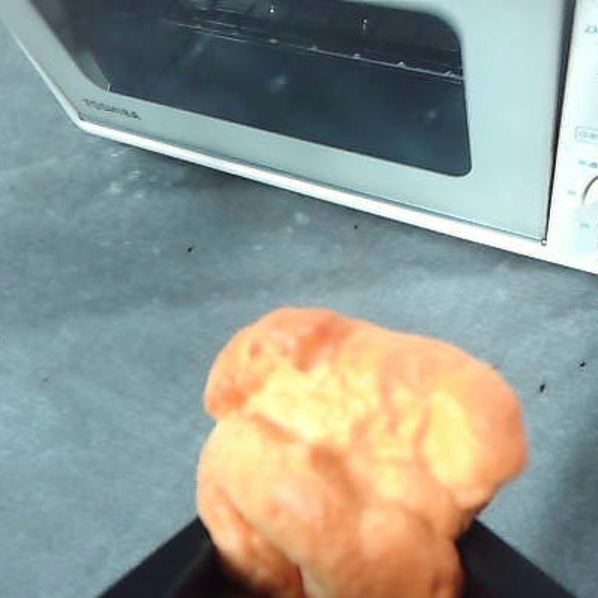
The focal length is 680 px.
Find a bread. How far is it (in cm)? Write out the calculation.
Pixel: (356, 459)
Opposite edges: (199, 514), (477, 514)
Apparent size = 477 - 199 = 278 px
Actual size ≈ 4.2 cm
Distance = focal length · actual size / apparent size = 680 · 4.2 / 278 = 10.3 cm
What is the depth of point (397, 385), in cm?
10.0
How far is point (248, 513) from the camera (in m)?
0.10
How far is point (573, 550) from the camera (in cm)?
28.2
